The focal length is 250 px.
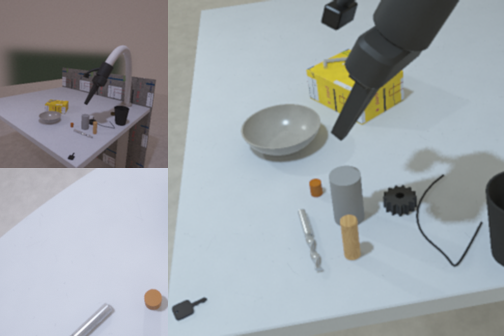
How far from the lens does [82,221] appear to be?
1.122 ft

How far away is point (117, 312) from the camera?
27.9 centimetres

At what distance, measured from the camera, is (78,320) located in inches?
11.31

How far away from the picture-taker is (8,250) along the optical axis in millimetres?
355

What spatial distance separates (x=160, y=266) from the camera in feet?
0.95
